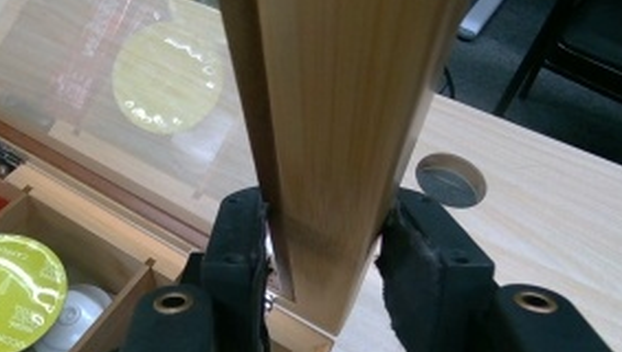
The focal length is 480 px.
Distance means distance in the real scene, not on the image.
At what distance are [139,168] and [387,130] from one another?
6.37 inches

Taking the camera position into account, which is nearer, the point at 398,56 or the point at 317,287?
the point at 398,56

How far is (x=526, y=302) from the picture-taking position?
0.069 meters

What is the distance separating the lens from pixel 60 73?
0.653 ft

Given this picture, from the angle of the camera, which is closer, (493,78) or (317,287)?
(317,287)

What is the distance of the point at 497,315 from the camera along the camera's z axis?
0.219 ft

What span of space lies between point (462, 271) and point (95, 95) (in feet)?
0.575

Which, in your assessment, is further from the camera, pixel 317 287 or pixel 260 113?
pixel 317 287

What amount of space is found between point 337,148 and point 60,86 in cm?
17.8

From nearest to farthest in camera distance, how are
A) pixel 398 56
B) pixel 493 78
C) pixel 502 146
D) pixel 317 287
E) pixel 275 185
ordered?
pixel 398 56 → pixel 275 185 → pixel 317 287 → pixel 502 146 → pixel 493 78

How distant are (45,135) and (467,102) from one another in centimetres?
134.9

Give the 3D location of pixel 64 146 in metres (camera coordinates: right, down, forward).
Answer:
(-0.112, -0.014, 0.210)

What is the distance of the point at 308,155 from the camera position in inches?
2.78

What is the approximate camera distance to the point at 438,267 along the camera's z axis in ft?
0.241

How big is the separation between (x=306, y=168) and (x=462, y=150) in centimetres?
31.3

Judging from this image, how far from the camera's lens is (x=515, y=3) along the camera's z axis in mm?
1822

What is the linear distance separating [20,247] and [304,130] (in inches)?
6.86

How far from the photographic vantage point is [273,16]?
5.4cm

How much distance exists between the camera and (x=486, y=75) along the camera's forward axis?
59.49 inches

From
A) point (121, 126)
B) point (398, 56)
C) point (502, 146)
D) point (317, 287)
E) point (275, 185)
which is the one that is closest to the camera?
point (398, 56)

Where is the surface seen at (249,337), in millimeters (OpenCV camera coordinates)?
(-9, 24, 71)

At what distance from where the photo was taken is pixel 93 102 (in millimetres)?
198

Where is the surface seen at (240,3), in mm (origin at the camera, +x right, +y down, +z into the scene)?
(-8, -20, 55)
